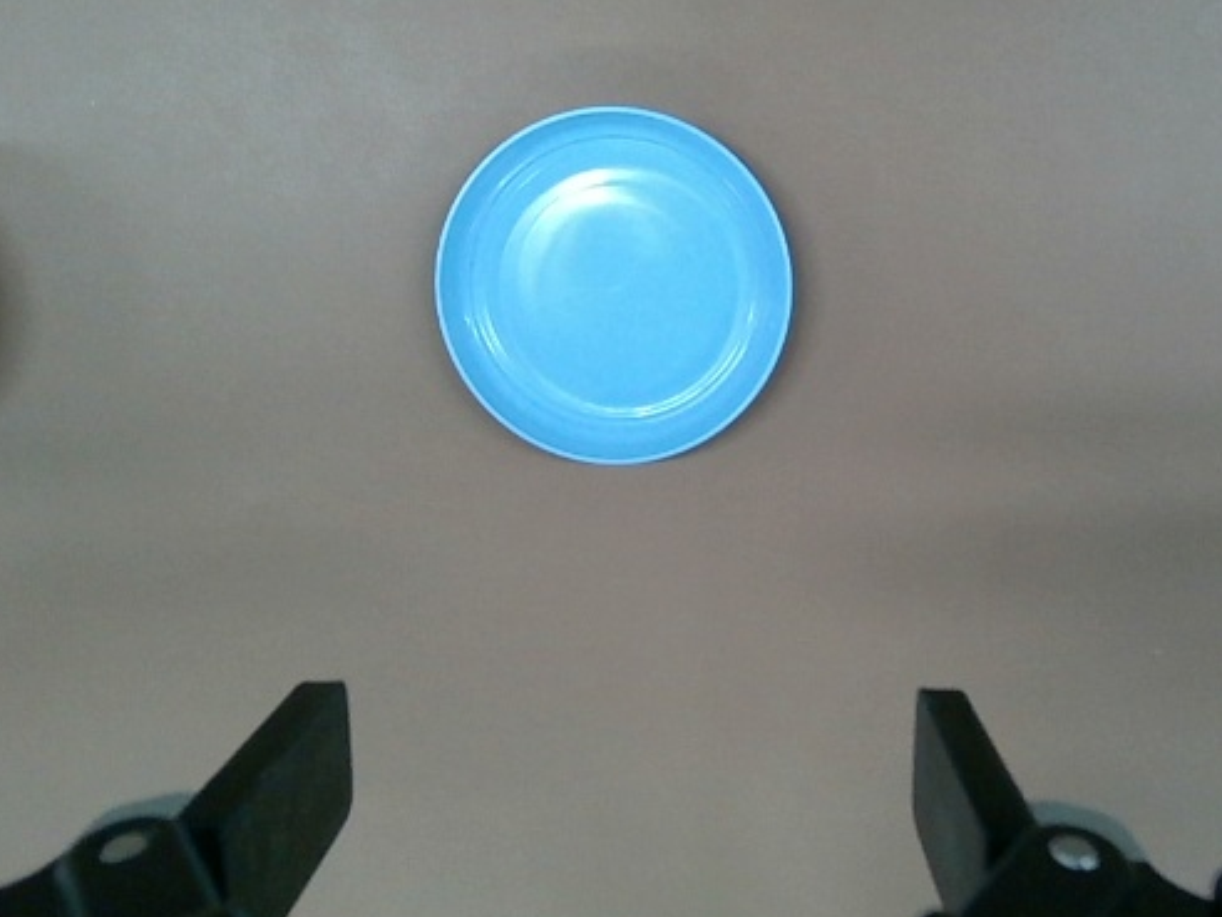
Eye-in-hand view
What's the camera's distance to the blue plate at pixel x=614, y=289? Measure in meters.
roughly 0.547 meters
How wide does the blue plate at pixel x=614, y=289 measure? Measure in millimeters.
roughly 200 millimeters
